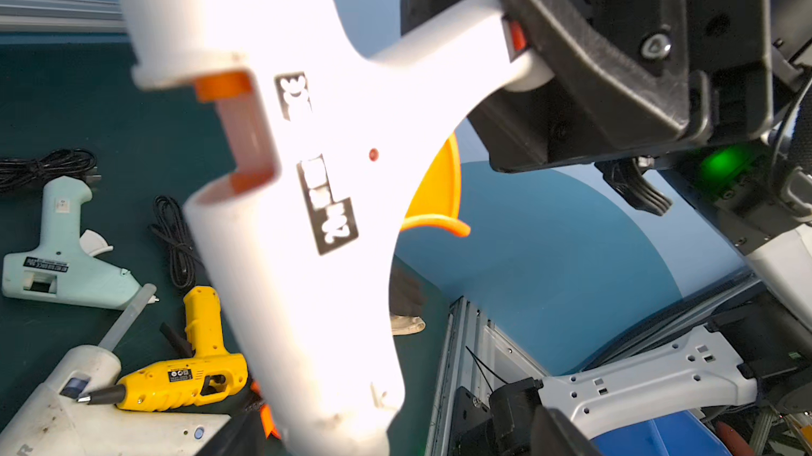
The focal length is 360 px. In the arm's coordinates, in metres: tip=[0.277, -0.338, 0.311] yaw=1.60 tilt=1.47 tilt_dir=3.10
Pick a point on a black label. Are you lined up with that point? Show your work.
Black label: pixel (36, 263)
Spot straight below the gripper: below the image
Offset right in the image: about -0.183 m
Offset up in the image: about 0.172 m
Image right, in the arm's axes = (cos(yaw), sin(yaw)) = (cos(1.60), sin(1.60)) = (-0.029, 1.000)
Image up, in the arm's axes = (-sin(yaw), cos(yaw)) = (-1.000, -0.029)
Move = offset right * image right + offset up * image up = -0.183 * (-0.029, 1.000) + 0.172 * (-1.000, -0.029) = (-0.167, -0.188) m
New position = tip + move = (0.277, -0.338) + (-0.167, -0.188) = (0.110, -0.526) m
Distance to move = sqrt((-0.167)^2 + (-0.188)^2) = 0.251 m
Lined up (within 0.02 m)? 0.251 >= 0.02, so no
